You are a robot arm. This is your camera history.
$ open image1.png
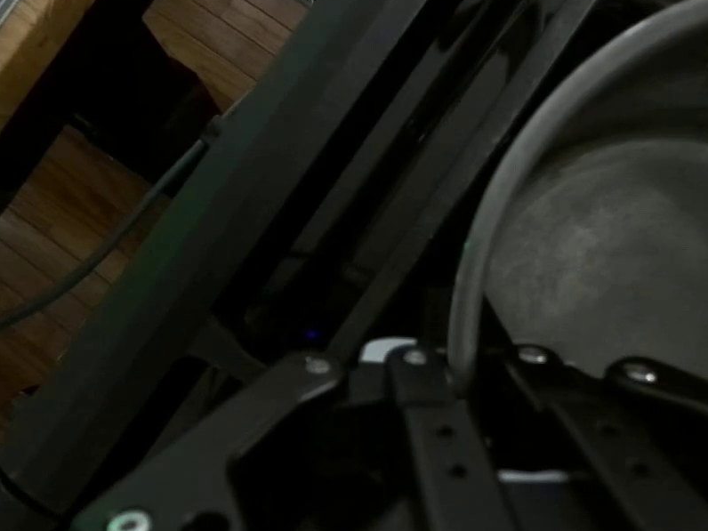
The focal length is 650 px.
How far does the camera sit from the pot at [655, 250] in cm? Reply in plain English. Looks like 21.1 centimeters.
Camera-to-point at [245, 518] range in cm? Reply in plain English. It's about 9.5 centimeters away.
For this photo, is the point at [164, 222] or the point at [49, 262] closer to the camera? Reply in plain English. The closer one is the point at [164, 222].
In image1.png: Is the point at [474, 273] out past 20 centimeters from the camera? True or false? False.
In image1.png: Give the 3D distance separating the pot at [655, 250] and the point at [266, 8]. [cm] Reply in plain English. I'd say 118.1 centimeters.
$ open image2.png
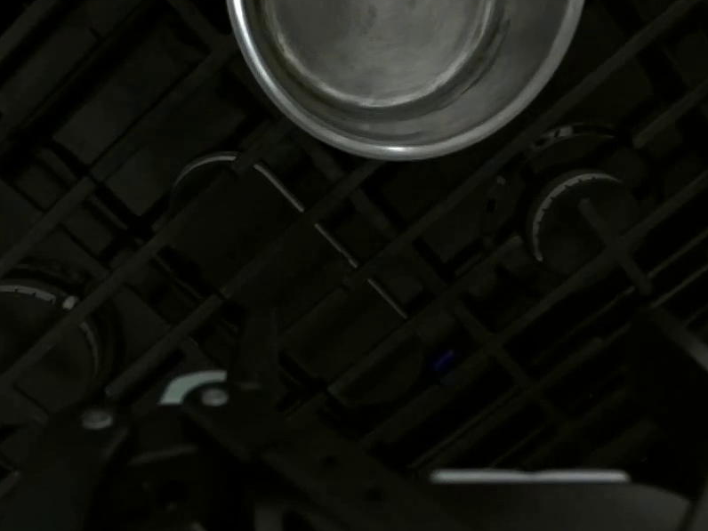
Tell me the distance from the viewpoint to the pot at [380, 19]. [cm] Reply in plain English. Roughly 35.0 centimeters.
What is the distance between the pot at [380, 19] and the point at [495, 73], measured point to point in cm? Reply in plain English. 7.0 centimeters or so.
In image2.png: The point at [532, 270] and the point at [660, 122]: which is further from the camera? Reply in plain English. I think the point at [532, 270].
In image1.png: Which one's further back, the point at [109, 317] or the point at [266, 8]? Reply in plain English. The point at [266, 8].
